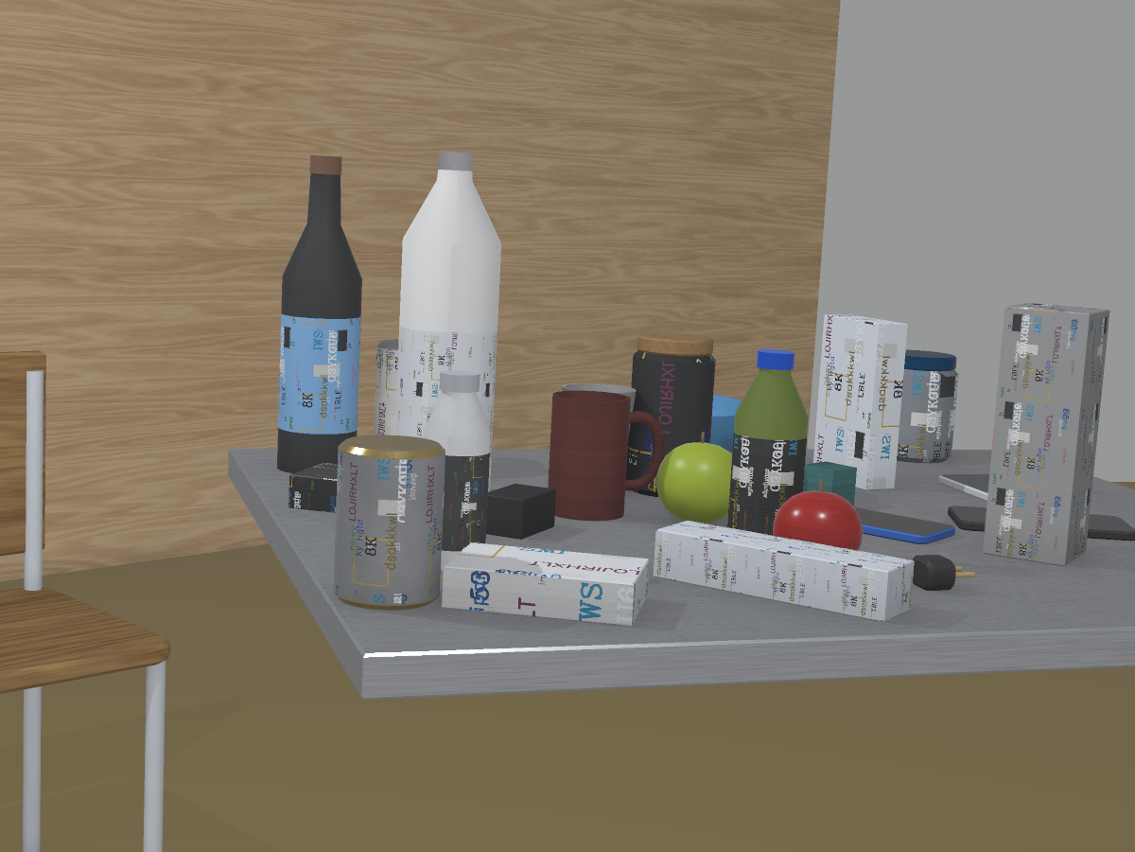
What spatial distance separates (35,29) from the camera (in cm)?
452.2

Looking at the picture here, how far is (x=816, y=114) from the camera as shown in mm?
6841

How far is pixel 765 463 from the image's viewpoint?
1.378 m

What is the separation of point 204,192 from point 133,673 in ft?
5.210

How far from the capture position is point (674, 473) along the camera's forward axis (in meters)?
1.500

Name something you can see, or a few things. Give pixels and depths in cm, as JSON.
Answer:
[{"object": "box", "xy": [861, 397], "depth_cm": 173.3}]

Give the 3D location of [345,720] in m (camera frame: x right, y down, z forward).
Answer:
(-0.471, 0.626, 3.690)

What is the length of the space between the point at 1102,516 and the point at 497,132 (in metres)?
4.266

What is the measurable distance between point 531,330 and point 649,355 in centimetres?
431.1

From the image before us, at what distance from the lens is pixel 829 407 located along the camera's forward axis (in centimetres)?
178.0

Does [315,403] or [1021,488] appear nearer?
[1021,488]

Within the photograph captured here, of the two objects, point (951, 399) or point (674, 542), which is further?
point (951, 399)

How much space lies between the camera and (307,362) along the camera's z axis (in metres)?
1.640

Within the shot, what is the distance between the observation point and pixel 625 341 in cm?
626.1

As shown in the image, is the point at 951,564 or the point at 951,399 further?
the point at 951,399

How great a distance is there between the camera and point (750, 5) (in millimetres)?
6472

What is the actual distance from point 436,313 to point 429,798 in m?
1.933

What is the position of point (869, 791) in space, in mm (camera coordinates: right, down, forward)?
(597, 722, 3431)
